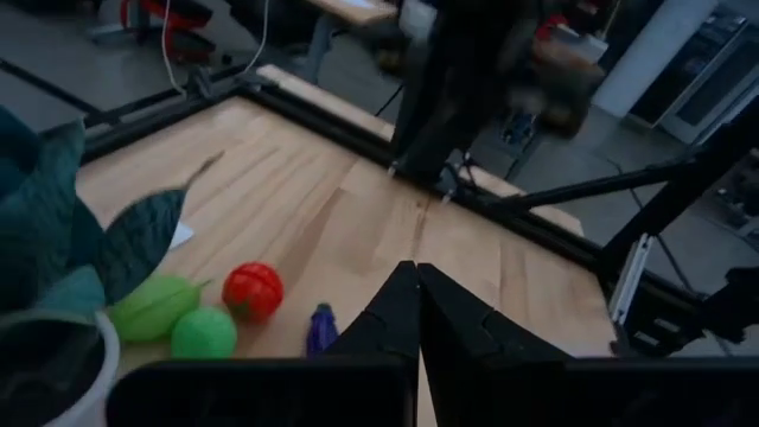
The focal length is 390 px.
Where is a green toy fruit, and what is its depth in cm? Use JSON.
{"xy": [204, 336], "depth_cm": 29.4}
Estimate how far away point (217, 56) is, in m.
2.587
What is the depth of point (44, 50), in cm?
200.1
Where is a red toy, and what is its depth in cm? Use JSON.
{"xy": [252, 295], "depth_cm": 33.6}
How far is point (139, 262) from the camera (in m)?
0.187
